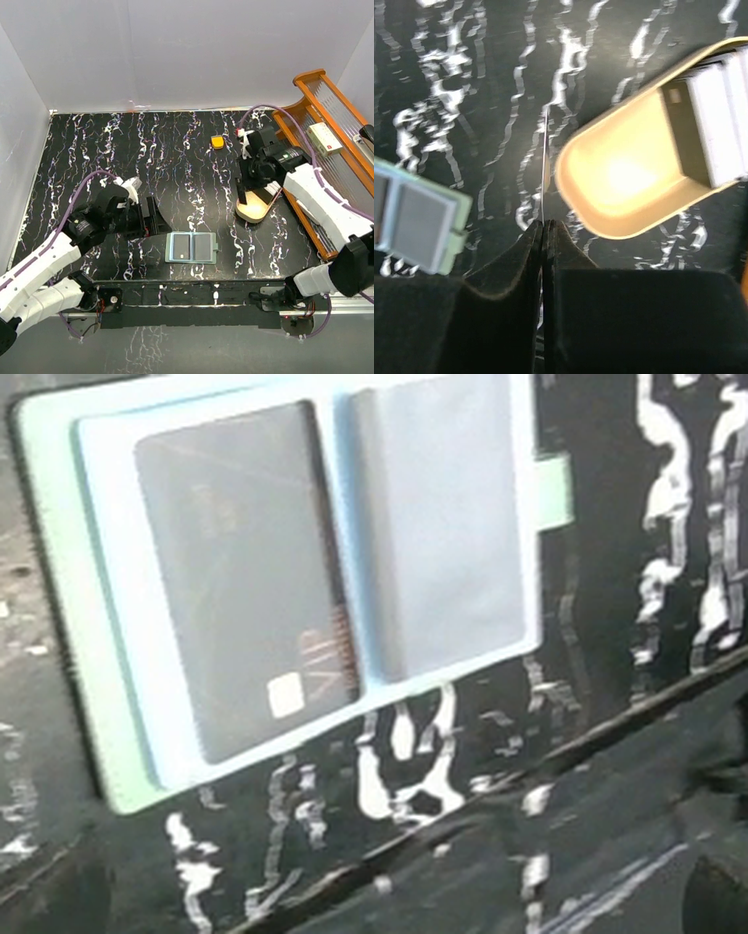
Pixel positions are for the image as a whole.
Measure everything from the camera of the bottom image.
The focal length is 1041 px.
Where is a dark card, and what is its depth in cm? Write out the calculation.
Pixel: (242, 568)
Opposite edges: (220, 420), (286, 728)
Span in pixels = √((286 - 220)² + (728 - 420)²) = 315 px
Actual span ≈ 8.2 cm
Distance from the camera = focal length · actual span / span in pixels = 1041 · 8.2 / 315 = 27.1 cm
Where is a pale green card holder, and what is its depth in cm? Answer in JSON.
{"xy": [303, 557], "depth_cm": 27.5}
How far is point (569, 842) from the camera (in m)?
0.403
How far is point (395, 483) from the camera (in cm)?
28.7
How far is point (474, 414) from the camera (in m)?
0.295
